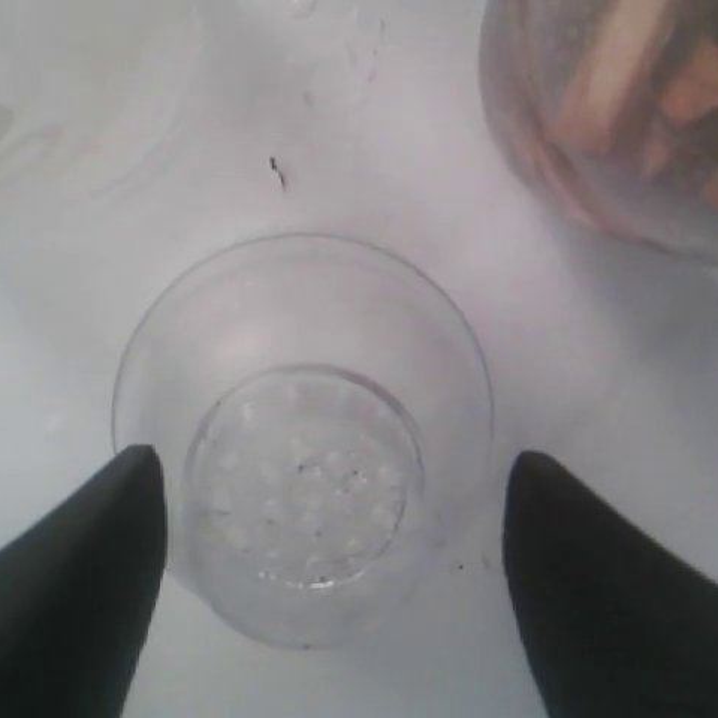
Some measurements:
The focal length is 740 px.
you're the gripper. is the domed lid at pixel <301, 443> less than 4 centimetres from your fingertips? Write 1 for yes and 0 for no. 0
